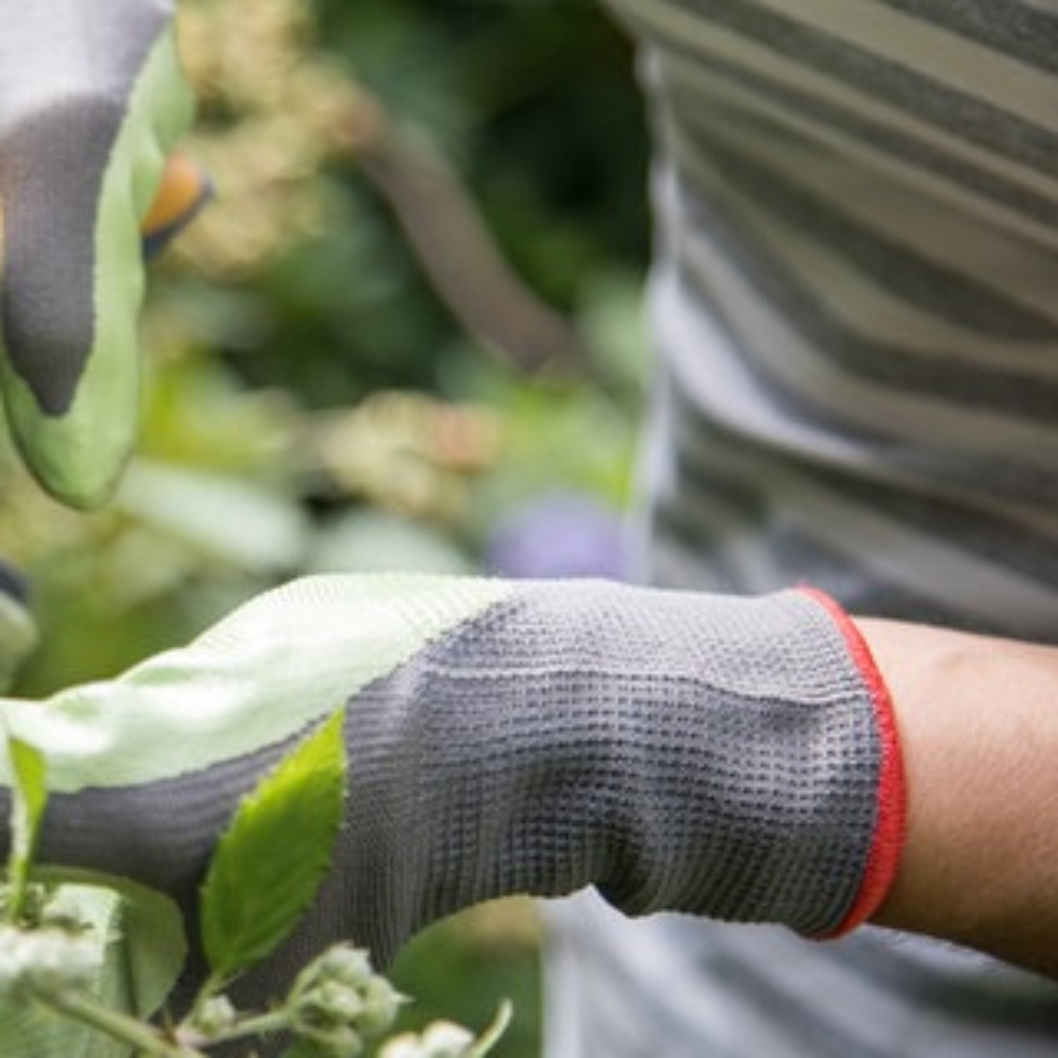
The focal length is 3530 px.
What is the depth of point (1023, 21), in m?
0.72
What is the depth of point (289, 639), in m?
0.63
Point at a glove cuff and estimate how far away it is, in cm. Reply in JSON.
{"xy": [643, 755], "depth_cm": 65.4}
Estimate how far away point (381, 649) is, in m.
0.63
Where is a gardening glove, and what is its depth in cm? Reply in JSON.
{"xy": [434, 755], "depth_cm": 63.9}
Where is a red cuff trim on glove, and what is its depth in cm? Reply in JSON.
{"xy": [887, 781], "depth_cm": 66.4}
